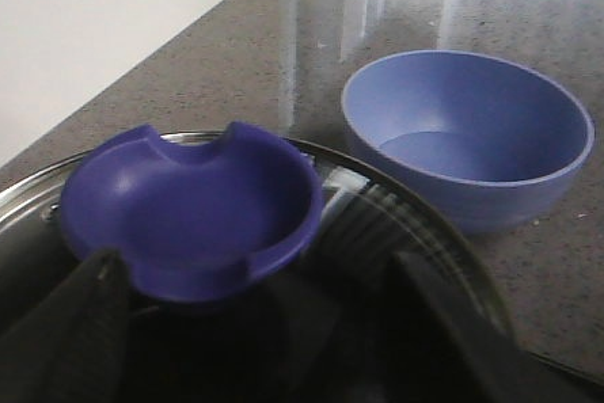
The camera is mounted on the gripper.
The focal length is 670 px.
Along the approach axis only, how far from the fingertips to the lighter blue bowl at column 483, row 135?
1) 0.20 meters
2) 0.34 meters
2

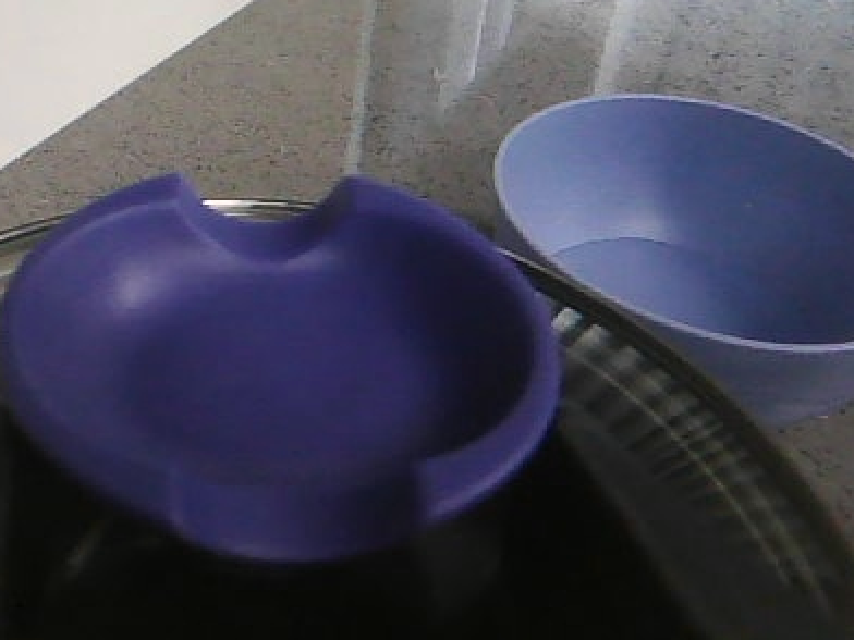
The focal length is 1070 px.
Along the approach axis only, how far from the fingertips to the lighter blue bowl at column 770, row 251?
1) 0.14 meters
2) 1.26 meters
3) 0.60 meters
4) 0.29 meters
4

